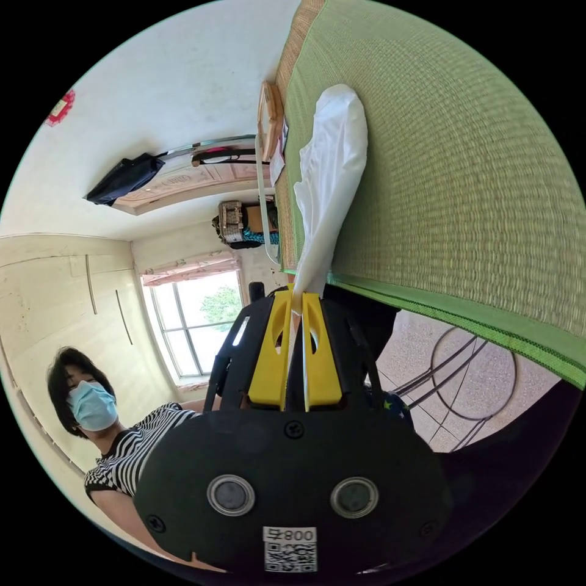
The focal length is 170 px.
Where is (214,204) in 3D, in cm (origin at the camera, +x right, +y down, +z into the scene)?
(-115.6, -133.3, 208.7)

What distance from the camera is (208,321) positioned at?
10.674 feet

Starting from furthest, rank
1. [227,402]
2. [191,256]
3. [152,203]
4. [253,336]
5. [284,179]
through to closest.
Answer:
[191,256], [152,203], [284,179], [253,336], [227,402]

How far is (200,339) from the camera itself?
3322 millimetres

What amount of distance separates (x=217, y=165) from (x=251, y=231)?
1.123 m

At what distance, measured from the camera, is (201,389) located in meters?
3.170

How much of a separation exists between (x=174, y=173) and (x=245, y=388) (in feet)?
6.369

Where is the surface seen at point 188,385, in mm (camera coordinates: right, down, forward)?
(-2415, 1975, 3134)

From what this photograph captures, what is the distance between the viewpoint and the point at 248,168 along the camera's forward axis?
1.438 m

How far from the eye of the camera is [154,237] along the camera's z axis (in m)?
2.493

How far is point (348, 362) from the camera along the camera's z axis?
2.81 inches

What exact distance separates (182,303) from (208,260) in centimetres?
113.2

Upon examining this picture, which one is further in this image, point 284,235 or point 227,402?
point 284,235

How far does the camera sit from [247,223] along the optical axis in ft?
7.369

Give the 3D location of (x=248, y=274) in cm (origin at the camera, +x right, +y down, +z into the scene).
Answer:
(-84.1, -41.4, 301.4)

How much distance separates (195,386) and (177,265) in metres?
2.594

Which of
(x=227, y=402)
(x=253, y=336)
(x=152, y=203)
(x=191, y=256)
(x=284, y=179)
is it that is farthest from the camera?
(x=191, y=256)

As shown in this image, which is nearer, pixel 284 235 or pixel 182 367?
pixel 284 235

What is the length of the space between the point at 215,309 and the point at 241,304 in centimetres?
54.9

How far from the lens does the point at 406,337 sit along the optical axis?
884 mm

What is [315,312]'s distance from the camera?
100 mm

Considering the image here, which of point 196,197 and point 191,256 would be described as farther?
point 191,256

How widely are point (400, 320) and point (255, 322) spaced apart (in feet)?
3.526
